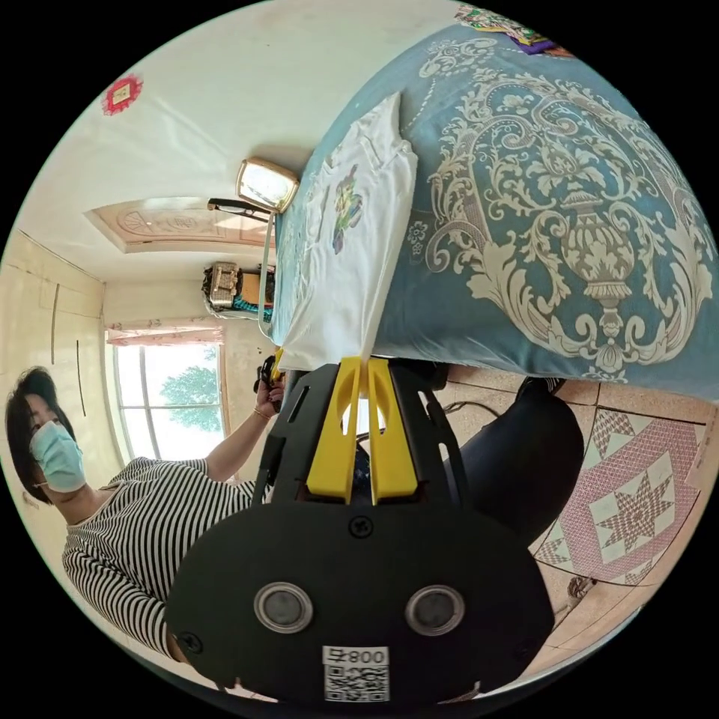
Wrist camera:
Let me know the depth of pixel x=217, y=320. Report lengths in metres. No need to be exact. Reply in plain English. Measured from the camera, pixel x=217, y=320 is 3.23 metres away.
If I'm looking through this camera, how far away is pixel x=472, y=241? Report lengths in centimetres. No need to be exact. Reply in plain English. The camera is separated from pixel x=472, y=241 by 23 centimetres.
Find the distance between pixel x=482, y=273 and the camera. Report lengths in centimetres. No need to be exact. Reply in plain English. Pixel x=482, y=273 lies at roughly 22 centimetres from the camera.
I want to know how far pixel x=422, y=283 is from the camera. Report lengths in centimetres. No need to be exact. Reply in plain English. The distance from the camera to pixel x=422, y=283 is 31 centimetres.
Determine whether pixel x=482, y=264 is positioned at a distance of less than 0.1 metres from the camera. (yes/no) No.
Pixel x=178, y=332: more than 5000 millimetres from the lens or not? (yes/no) No.
